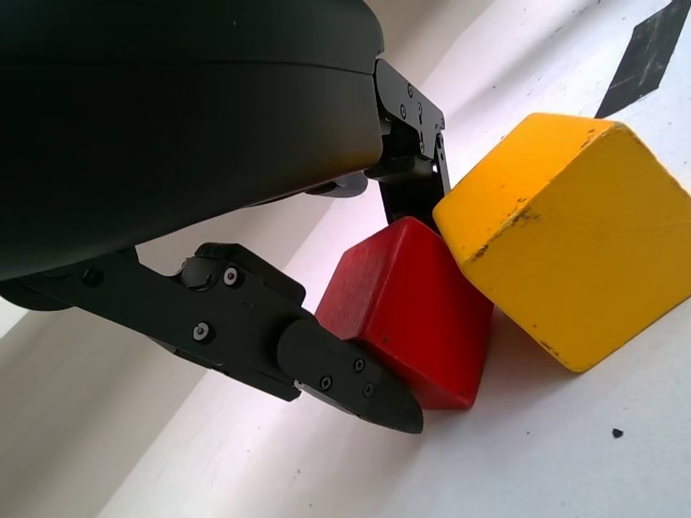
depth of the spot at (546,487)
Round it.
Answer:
11 cm
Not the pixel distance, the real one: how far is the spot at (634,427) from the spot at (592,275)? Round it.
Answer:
4 cm
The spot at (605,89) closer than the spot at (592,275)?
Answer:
nope
